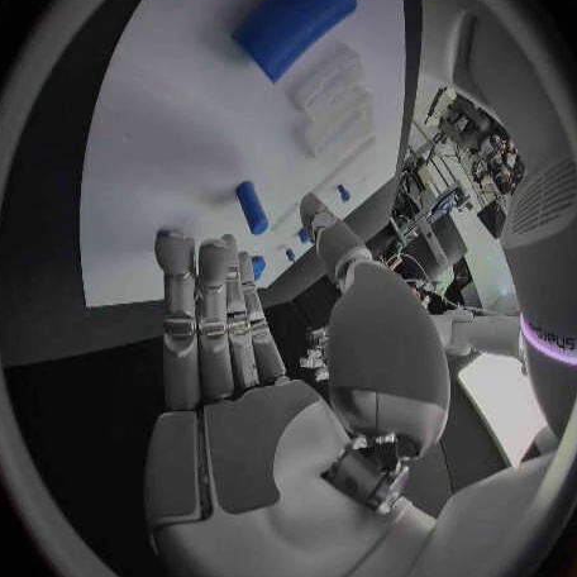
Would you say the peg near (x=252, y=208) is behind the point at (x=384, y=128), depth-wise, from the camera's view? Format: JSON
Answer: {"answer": false}
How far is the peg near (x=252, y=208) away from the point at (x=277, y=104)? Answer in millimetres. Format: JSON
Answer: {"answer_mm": 71}
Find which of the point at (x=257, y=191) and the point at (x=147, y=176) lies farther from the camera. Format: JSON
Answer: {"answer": "point at (x=257, y=191)"}
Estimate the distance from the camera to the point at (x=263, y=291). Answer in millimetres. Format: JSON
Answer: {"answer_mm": 491}
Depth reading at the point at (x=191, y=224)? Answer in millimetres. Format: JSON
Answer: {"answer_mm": 155}
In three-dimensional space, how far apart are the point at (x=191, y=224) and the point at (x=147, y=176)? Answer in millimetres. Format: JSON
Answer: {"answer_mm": 67}
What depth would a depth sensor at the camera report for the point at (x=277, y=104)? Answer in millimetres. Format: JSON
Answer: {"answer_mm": 100}
